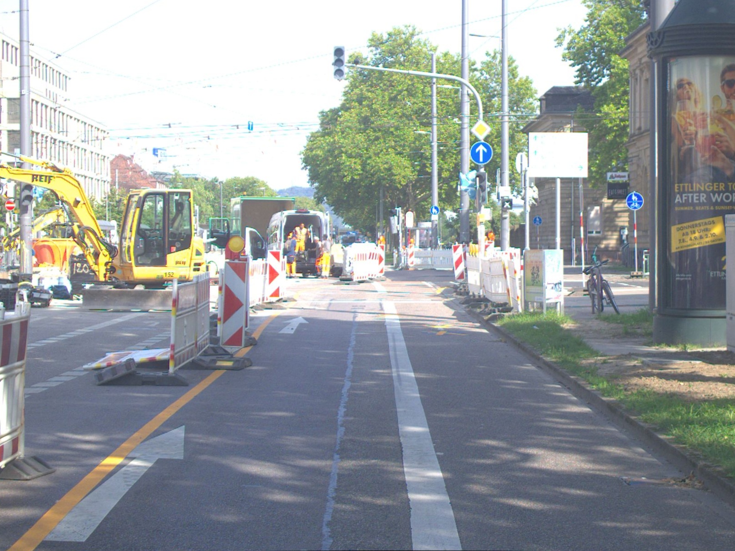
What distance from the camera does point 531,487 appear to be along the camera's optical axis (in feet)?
33.4

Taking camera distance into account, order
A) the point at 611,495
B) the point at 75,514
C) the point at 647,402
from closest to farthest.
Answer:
the point at 75,514, the point at 611,495, the point at 647,402

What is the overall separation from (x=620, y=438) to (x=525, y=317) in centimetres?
1373

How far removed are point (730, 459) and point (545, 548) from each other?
3002 mm

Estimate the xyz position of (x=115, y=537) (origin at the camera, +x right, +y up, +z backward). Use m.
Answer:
(-1.33, -1.37, -8.34)

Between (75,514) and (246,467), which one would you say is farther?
(246,467)

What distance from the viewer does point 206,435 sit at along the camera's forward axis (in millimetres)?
12519

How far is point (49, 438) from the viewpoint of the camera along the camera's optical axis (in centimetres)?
1206

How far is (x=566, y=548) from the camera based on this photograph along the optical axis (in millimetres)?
8166

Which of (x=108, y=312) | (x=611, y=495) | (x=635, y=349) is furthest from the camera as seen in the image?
(x=108, y=312)

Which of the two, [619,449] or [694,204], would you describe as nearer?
[619,449]

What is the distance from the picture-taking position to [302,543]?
824 centimetres

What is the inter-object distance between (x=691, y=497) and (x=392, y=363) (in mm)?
10027

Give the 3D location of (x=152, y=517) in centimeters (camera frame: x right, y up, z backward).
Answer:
(-121, -135, -889)

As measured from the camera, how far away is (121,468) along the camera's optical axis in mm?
10521

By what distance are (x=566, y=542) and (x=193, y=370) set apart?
10444mm

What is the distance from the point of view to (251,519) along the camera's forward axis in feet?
29.2

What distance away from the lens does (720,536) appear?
8.63 m

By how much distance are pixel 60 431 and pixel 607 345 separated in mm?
11315

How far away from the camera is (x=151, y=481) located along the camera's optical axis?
33.1 feet

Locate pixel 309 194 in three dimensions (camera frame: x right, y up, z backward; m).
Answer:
(-2.71, 3.77, -73.79)

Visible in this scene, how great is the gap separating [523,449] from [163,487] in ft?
11.1

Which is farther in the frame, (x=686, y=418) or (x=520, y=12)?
(x=520, y=12)
